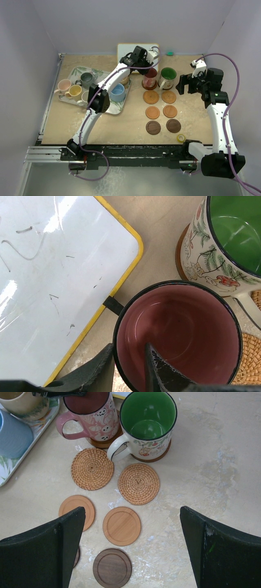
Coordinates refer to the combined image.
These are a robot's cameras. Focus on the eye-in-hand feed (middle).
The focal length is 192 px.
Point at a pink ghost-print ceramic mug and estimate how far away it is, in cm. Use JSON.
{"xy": [177, 333], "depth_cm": 18.1}
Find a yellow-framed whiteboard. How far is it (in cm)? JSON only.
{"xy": [40, 269], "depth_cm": 18.9}
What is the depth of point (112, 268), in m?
0.219
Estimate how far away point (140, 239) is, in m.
0.221
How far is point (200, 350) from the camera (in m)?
0.166
